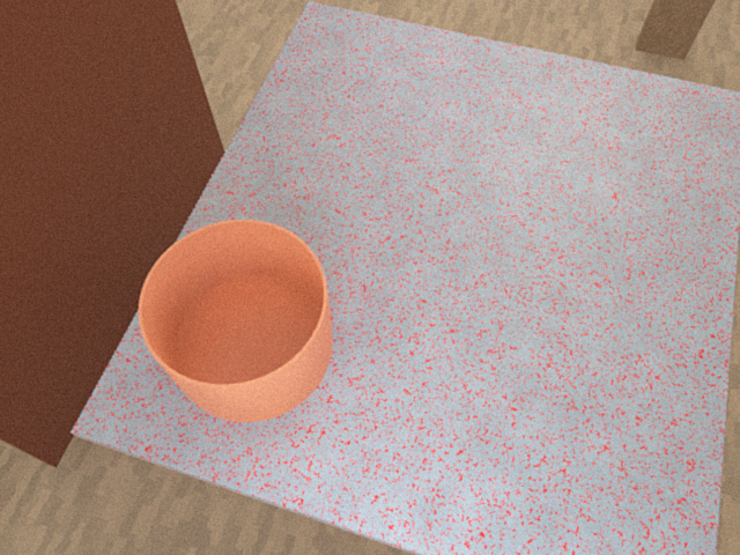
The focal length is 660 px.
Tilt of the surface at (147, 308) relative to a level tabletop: 89 degrees
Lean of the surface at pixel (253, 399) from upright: 1 degree
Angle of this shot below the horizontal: 61 degrees
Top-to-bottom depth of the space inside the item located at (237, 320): 14.1 centimetres
